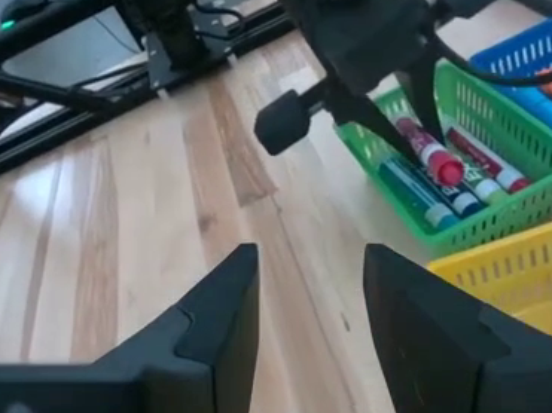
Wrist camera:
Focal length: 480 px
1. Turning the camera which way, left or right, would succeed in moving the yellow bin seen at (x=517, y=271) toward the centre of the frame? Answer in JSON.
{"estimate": "right"}
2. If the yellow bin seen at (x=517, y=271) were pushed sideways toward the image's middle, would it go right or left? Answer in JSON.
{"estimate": "left"}
